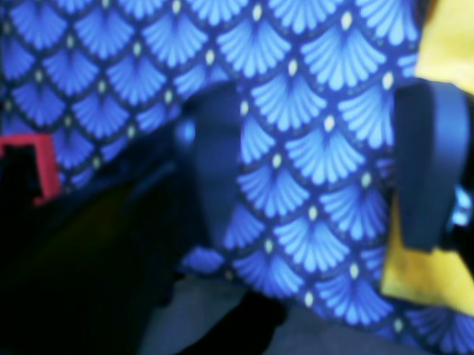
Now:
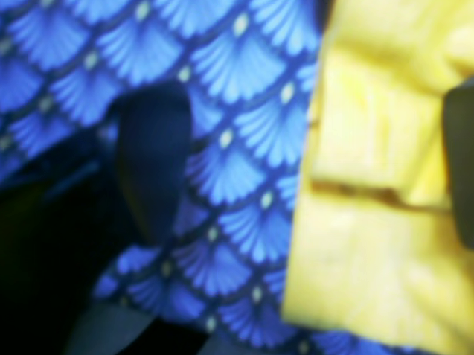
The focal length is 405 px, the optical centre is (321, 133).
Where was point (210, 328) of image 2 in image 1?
[308, 303]
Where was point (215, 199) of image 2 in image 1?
[317, 179]
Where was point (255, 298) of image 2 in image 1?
[353, 274]
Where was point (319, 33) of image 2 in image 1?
[419, 26]
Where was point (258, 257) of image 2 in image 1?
[356, 234]
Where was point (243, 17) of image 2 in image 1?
[349, 13]
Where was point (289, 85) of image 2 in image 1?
[390, 73]
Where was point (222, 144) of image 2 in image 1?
[327, 127]
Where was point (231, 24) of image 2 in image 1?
[339, 19]
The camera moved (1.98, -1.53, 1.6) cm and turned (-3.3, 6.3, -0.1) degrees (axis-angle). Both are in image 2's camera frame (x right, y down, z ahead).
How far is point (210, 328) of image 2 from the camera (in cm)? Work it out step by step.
In image 1: (308, 303)
Lens distortion: small
Corrected for the turn = (308, 303) rotated by (3.3, -6.3, 0.1) degrees = (264, 278)
Shift in x = 264 - 210 = 54 px
Pixels from centre = 264 - 321 = -57 px
Depth = (focal length * move right - pixels from centre * move ahead) / shift = (405 * 1.98 - (-57) * 1.6) / 54 = (801.9 - (-91.2)) / 54 = 893.1 / 54 = 16.5 cm
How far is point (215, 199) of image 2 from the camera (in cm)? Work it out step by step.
In image 1: (317, 179)
Lens distortion: small
Corrected for the turn = (317, 179) rotated by (3.3, -6.3, 0.1) degrees = (272, 156)
Shift in x = 272 - 215 = 57 px
Pixels from centre = 272 - 321 = -49 px
Depth = (focal length * move right - pixels from centre * move ahead) / shift = (405 * 1.98 - (-49) * 1.6) / 57 = (801.9 - (-78.4)) / 57 = 880.3 / 57 = 15.4 cm
